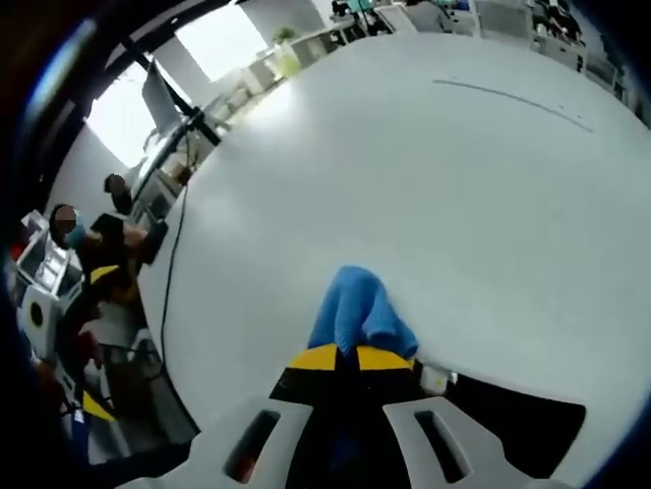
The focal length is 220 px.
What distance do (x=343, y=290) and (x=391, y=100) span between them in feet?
0.933

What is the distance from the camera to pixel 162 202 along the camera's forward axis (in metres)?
1.421

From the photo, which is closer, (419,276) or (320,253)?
(419,276)

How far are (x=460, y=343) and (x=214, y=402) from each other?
230mm

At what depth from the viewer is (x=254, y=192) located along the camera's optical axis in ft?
0.855

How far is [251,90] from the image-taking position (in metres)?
3.127

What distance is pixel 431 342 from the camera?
0.393 feet

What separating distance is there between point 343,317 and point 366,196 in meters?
0.115

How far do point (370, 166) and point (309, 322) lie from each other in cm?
15.6

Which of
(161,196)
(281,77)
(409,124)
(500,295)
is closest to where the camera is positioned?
(500,295)

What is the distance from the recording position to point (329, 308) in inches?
4.99

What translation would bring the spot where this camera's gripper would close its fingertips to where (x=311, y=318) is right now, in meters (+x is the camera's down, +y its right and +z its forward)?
(-0.003, -0.031, 0.030)

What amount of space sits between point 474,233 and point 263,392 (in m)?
0.209

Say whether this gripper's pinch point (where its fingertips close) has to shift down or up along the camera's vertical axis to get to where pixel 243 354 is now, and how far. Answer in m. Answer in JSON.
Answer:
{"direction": "down", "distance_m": 0.039}

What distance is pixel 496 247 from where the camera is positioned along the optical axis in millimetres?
127

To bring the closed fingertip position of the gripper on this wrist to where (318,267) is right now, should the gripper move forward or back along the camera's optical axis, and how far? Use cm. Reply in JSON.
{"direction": "forward", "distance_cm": 4.7}

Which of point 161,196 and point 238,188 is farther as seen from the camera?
point 161,196

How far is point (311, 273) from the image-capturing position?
17.5 centimetres

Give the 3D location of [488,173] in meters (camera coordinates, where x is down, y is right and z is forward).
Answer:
(-0.070, 0.139, 0.152)

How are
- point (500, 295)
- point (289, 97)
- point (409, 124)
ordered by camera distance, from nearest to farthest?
point (500, 295), point (409, 124), point (289, 97)

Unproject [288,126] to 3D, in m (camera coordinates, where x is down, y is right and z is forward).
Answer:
(-0.209, -0.083, 0.317)

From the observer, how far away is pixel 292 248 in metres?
0.194

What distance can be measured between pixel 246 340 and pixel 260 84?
4.510m

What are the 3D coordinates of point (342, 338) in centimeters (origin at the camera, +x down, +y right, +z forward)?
(4.7, 0.3, 10.7)

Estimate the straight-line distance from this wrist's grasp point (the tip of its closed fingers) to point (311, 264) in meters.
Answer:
0.074

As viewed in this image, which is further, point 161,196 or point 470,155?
point 161,196

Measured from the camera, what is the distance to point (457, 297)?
0.411ft
